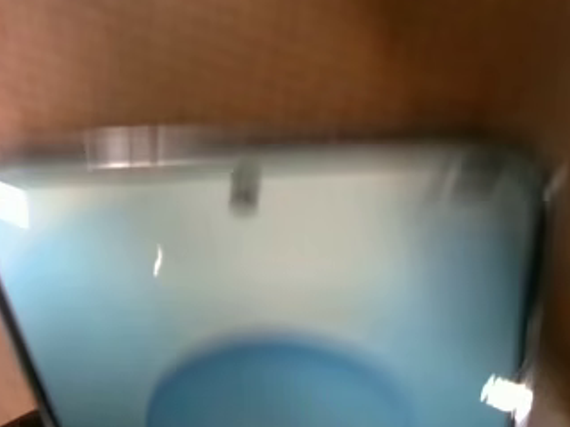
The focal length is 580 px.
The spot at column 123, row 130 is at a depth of 7 cm.
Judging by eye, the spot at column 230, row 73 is 7 cm from the camera.
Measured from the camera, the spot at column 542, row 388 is 9 cm away.
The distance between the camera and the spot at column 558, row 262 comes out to 8 cm.
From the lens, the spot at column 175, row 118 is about 7 cm away.
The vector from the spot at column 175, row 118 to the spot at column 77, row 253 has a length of 2 cm.
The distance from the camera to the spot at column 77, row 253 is 7 cm.
